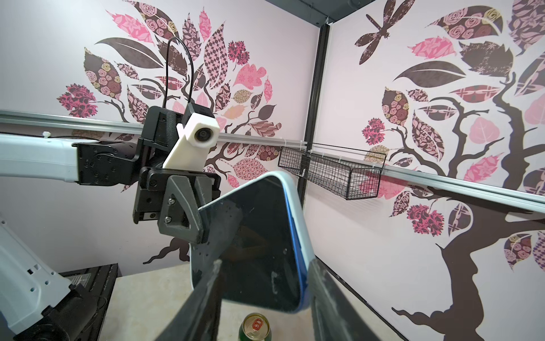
Reading the picture downward from its upper edge, which comes last, the drink can seen at (254, 330) or the phone seen at (252, 220)?
Answer:
the drink can
Assuming they are the same real size, which would fill more of this camera's frame, the phone seen at (252, 220) or the drink can seen at (254, 330)?
Answer:
the phone
